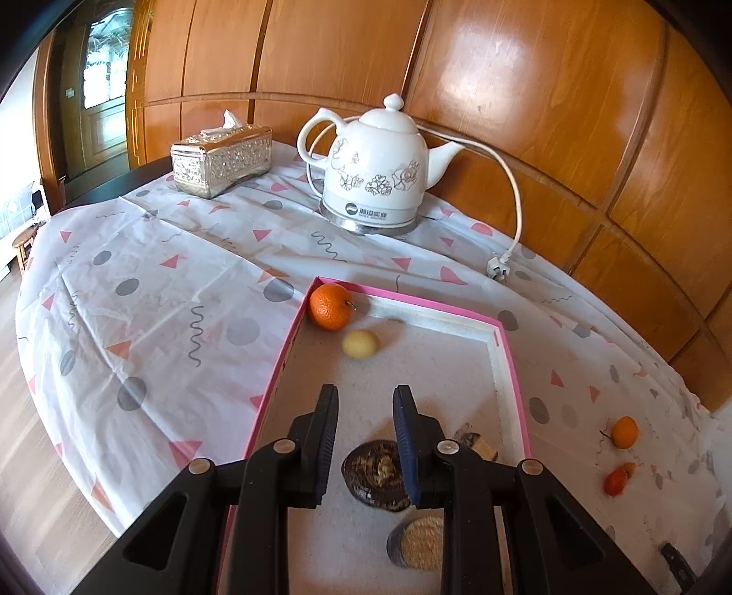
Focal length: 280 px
So if the kettle located at x=379, y=166 were to go to where the orange located at x=331, y=308 is, what's that move in the camera's left/right, up/down and forward/back?
A) 45 mm right / 178 mm down / 90 mm back
B) 45 mm left / 178 mm down / 90 mm back
C) 45 mm left / 178 mm up / 90 mm back
D) 45 mm right / 178 mm up / 90 mm back
B
Toward the kettle located at x=379, y=166, does the small tan fruit located at x=359, y=343 need to move up or down in the image?
A) down
B) up
B
So the gripper opens to 60 mm. Is the small tan fruit located at x=359, y=343 too wide for it?
A) No
B) Yes
A
Is the orange located at x=331, y=308 slimmer than 80 mm?
A) Yes
B) No
A
